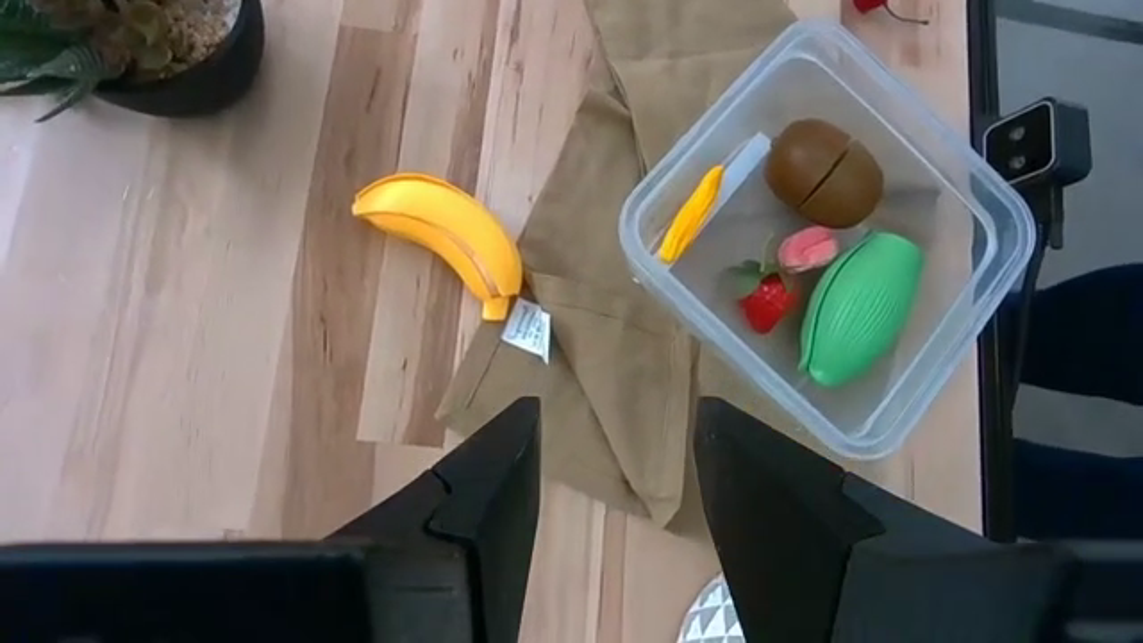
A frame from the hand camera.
> Would the claim that the red strawberry seen at <768, 300> is larger than the green fruit seen at <863, 297> be incorrect for the real objects?
Yes.
> At the same distance, could all of the green fruit seen at <863, 297> be captured in a frame sized to just contain the red strawberry seen at <768, 300>?
No.
> To hide the dull brown kiwi seen at <824, 170>, which half of the photo should you cover, the left or right?
Right.
> Suppose the picture is shown in a mirror. Does the green fruit seen at <863, 297> then appear on the left?
Yes.
> Suppose the dull brown kiwi seen at <824, 170> moved straight down the image without any sideways drift. Would it end up in the right half of the frame?
Yes.
